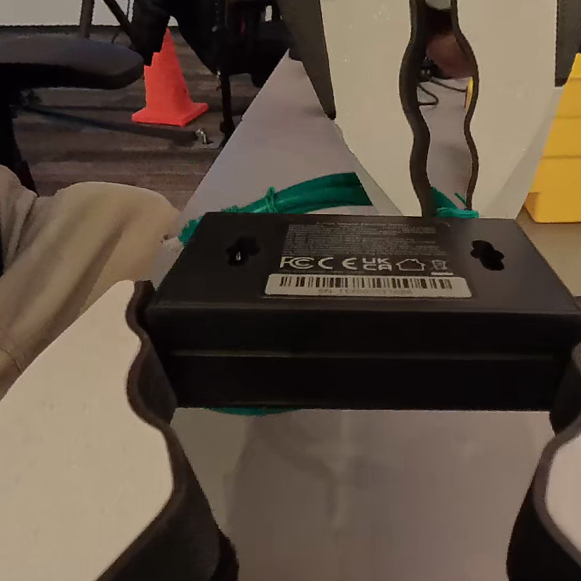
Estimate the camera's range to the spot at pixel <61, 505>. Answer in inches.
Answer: 2.9 inches
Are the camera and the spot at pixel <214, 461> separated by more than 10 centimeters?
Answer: yes
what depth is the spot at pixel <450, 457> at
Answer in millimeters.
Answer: 224 millimeters
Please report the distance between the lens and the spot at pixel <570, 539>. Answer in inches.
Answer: 2.5 inches
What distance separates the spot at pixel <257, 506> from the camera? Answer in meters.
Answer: 0.214 meters
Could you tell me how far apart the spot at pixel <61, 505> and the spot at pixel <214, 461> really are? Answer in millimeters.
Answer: 168 millimeters
